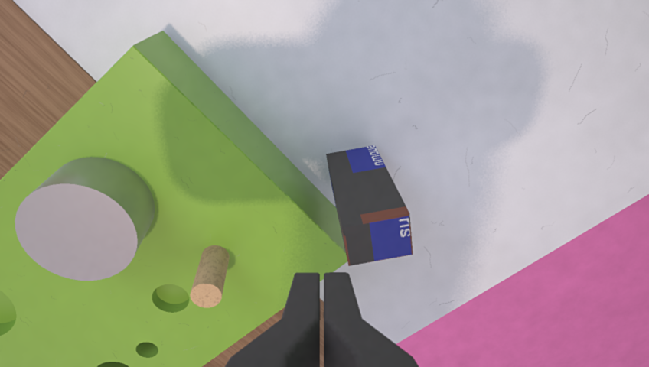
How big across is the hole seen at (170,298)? Around 2 centimeters.
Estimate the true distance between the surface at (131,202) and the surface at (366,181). Around 11 centimeters.
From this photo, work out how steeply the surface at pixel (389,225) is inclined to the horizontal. Around 0 degrees.
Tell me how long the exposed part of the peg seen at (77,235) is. Around 3 centimeters.
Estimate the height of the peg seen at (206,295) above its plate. Around 3 centimeters.
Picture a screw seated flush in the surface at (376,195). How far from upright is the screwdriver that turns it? Around 90 degrees.
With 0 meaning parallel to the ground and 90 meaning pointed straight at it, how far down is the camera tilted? Around 63 degrees.
